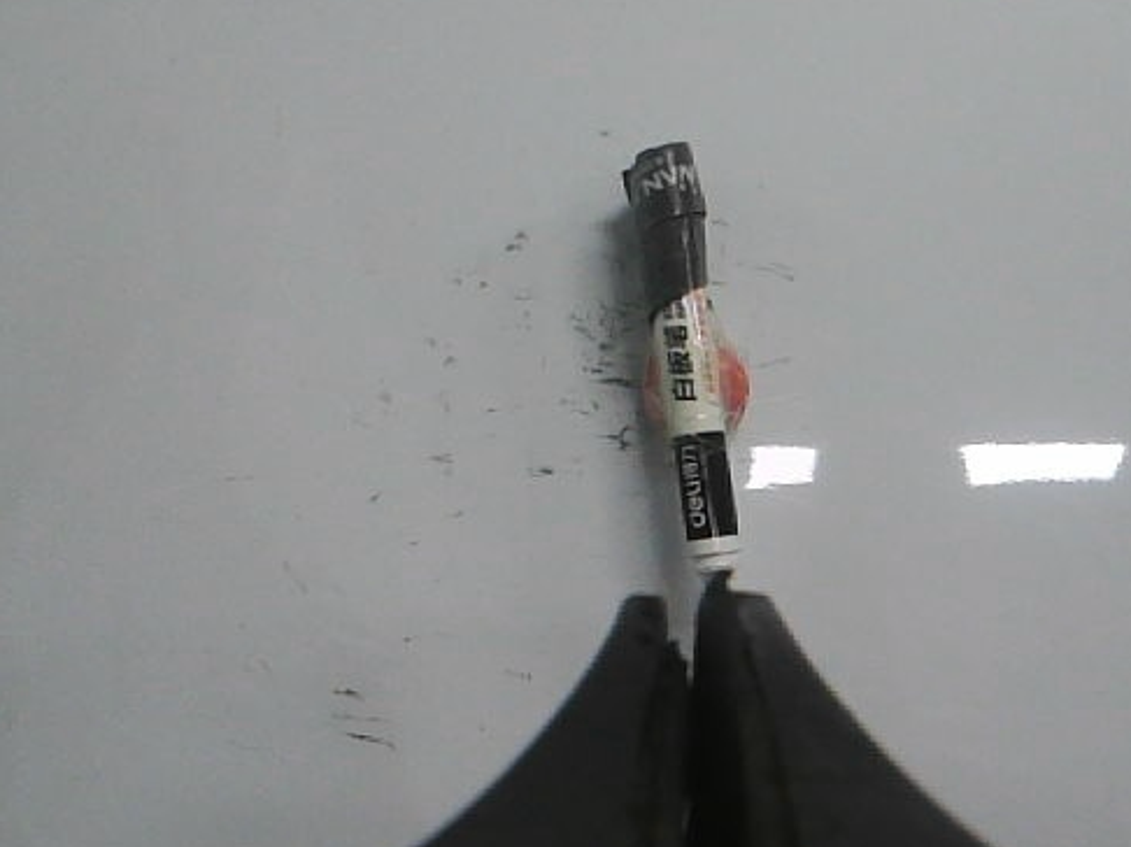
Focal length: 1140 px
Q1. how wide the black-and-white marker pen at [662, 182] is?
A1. 0.018 meters

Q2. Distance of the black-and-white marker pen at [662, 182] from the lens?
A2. 0.308 meters

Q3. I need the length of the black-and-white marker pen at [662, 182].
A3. 0.115 meters

